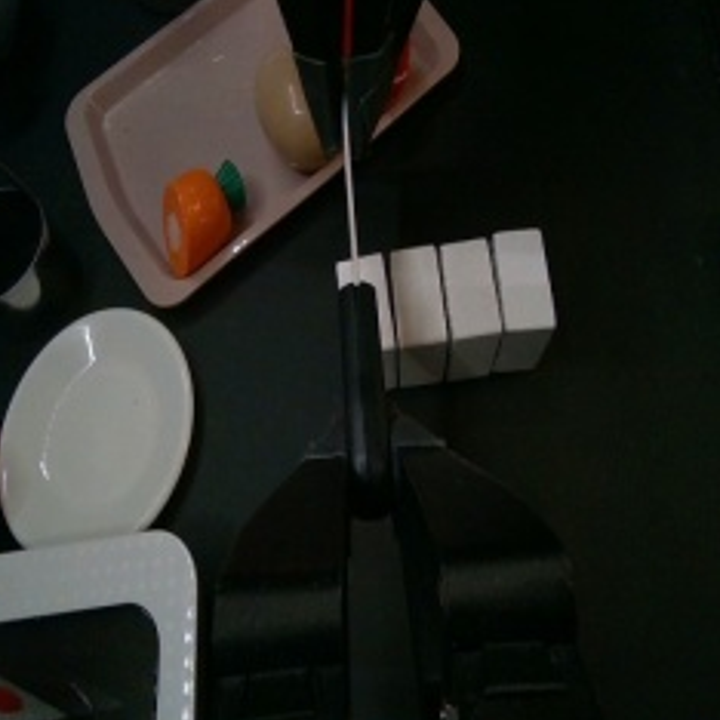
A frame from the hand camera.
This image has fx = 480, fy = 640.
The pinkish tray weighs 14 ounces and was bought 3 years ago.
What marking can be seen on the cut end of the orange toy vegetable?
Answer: It has a pale round spot on its orange end.
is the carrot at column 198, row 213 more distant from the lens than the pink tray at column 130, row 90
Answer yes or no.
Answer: No
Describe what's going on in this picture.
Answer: A black gripper holds a knife by its dark handle over a dark surface, next to a row of white blocks. A second dark gripper-like shape reaches in from the top, over a pinkish tray of toy food. A white plate and part of a white frame-like object are on the left.
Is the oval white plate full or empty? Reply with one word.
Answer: Empty
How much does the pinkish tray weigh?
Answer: 14 ounces
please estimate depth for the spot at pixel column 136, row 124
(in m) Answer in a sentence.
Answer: The range from the camera to the spot at pixel column 136, row 124 is 0.327 metres.
